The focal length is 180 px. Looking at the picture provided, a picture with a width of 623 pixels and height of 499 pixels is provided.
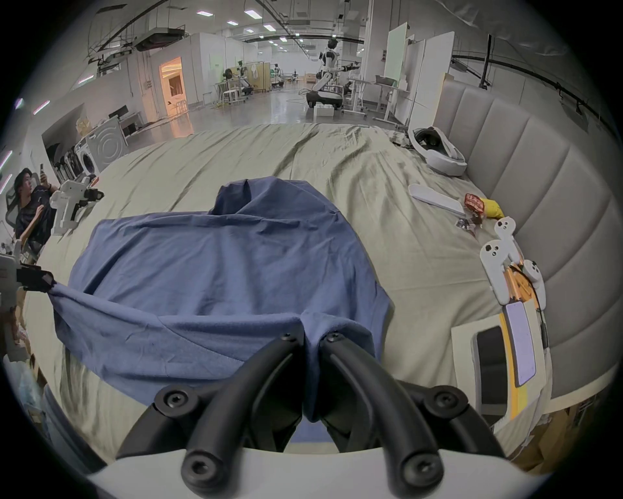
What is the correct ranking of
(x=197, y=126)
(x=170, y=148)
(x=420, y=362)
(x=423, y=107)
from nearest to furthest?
(x=420, y=362), (x=170, y=148), (x=423, y=107), (x=197, y=126)

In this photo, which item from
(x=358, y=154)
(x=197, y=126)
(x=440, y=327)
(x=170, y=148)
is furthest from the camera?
(x=197, y=126)

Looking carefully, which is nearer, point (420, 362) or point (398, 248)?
point (420, 362)

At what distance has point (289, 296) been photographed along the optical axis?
22.1cm

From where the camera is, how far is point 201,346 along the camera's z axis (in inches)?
6.25

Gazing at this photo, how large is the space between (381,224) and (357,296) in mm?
146

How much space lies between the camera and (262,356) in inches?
2.82

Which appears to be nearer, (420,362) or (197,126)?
(420,362)

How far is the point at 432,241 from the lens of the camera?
0.29 meters

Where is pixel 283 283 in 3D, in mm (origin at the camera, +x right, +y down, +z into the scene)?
(-35, 42, 232)

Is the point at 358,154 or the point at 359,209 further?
the point at 358,154

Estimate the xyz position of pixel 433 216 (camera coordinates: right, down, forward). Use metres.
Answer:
(0.256, -0.070, 0.328)

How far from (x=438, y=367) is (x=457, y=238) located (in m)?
0.25

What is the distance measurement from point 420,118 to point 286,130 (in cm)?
262.4

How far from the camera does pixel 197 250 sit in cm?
25.4

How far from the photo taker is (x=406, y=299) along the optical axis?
222mm

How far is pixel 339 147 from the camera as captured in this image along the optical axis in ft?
1.63

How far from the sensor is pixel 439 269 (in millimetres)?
251

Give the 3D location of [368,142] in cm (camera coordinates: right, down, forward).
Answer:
(19.6, -37.1, 54.8)

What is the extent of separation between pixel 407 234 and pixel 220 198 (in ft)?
1.05

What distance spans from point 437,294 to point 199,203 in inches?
17.73

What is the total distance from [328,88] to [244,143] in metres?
3.79

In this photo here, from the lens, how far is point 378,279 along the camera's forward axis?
23.9 cm
